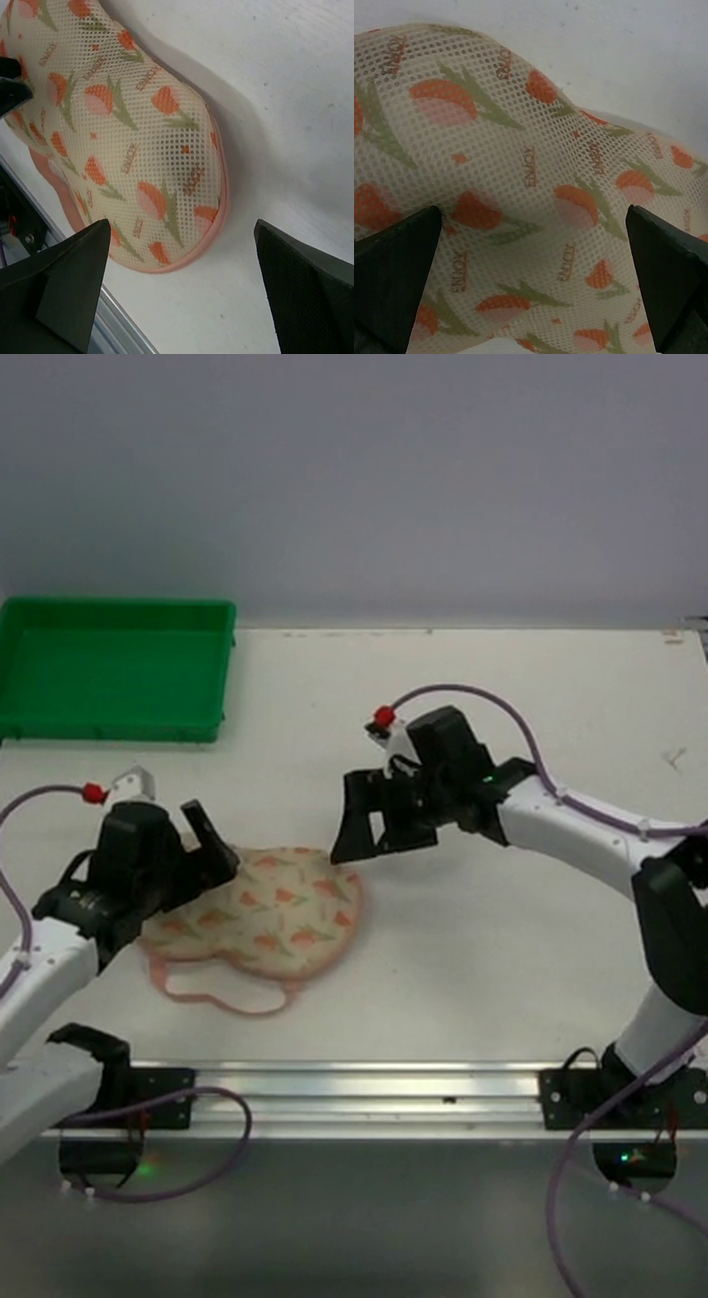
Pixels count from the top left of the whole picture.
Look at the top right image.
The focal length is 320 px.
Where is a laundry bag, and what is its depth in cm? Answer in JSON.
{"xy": [517, 150], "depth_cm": 15.6}
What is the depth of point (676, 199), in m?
0.209
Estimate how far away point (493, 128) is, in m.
0.152
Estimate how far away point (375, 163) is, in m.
0.130
